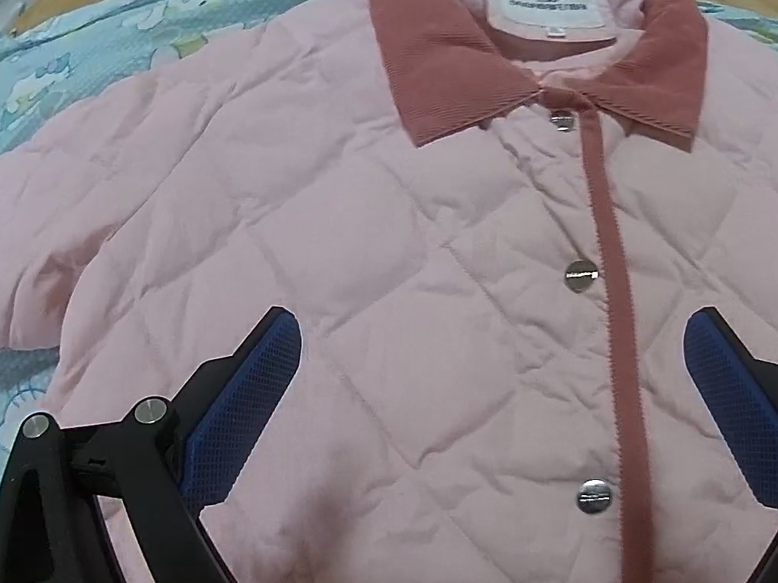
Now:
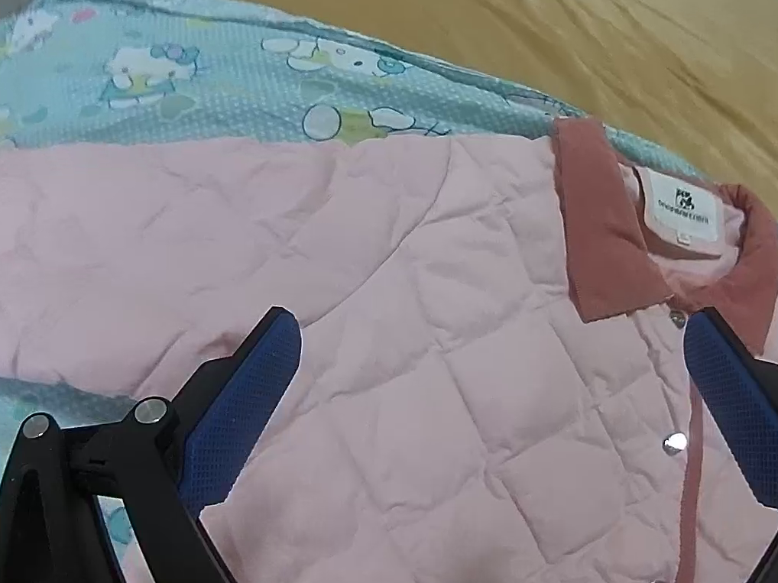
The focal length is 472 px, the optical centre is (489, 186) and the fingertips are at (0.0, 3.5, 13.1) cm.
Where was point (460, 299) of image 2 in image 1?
[265, 161]
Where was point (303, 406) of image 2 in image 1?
[117, 308]
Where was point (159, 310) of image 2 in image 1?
[15, 258]
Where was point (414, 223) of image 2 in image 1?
[218, 104]
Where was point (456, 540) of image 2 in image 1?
[287, 441]
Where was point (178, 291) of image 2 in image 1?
[27, 236]
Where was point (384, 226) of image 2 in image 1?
[189, 118]
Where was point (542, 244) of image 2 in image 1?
[359, 81]
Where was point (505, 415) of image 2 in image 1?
[324, 275]
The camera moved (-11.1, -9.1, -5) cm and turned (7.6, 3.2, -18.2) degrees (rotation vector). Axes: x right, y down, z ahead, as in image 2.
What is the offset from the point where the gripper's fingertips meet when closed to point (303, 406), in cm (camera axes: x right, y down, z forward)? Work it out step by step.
Match in image 1: (117, 308)
Lens distortion: too large to triangulate
Depth by eye ≈ 20.7 cm
Right of the camera ≈ -9.4 cm
Down from the camera ≈ 11.2 cm
From the fingertips = (right, down, depth) − fingertips = (-9.4, 11.2, 20.7) − (0.0, 3.5, 13.1) = (-9.4, 7.7, 7.6) cm
Between the fingers? no
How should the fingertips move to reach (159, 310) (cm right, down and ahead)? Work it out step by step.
Match in image 1: (15, 258)
Lens distortion: too large to triangulate
Depth by eye ≈ 19.2 cm
Right of the camera ≈ -17.0 cm
Down from the camera ≈ 6.4 cm
From the fingertips = (right, down, depth) − fingertips = (-17.0, 6.4, 19.2) − (0.0, 3.5, 13.1) = (-17.0, 2.9, 6.1) cm
Between the fingers? no
